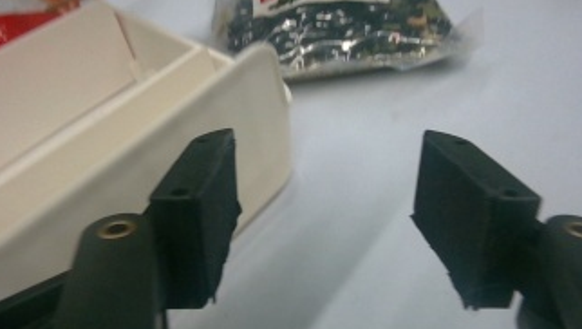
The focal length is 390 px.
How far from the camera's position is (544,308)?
0.224ft

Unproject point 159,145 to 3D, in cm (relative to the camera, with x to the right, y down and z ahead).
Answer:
(-4.2, -0.6, 12.8)

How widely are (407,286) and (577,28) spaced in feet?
0.816

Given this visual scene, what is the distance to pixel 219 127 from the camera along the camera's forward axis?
14.5 cm

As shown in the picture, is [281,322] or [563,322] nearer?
[563,322]

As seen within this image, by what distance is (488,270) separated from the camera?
0.080 m

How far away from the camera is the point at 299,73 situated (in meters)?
0.265

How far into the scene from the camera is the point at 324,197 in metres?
0.208

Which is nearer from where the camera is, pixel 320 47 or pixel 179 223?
pixel 179 223

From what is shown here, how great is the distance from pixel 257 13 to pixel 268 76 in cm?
16.8

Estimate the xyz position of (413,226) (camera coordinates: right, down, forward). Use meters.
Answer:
(0.060, 0.030, 0.188)

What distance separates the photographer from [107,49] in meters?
0.272

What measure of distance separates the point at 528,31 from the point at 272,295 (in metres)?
0.267

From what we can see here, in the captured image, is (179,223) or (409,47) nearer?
(179,223)

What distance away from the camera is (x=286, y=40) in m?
0.268

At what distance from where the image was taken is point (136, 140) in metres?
0.121

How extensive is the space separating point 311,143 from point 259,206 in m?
0.058
